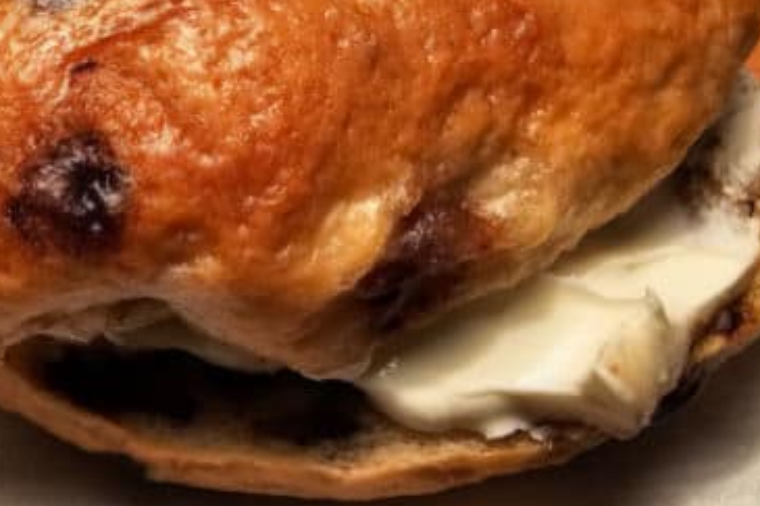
Is it the case that the point at [742, 161] lies farther from the camera than the point at [269, 55]?

yes

What's the camera's distance to the bagel bottom half at [352, 432]? Reply in plain English.

Maybe 9.2 inches.

Estimate how far from the lens the cream cheese at [569, 309] is. Reply in plain English.

Close to 9.0 inches.

The point at [600, 3] — depth? Reply in plain English.

8.9 inches from the camera.

distance from the bagel bottom half at [352, 432] to the cream cheese at [569, 309]? Reply in plain English.

About 1.0 inches.

How far does the point at [271, 38] lie from the point of view of this shot? Reply in plain English.

It's roughly 8.5 inches from the lens.

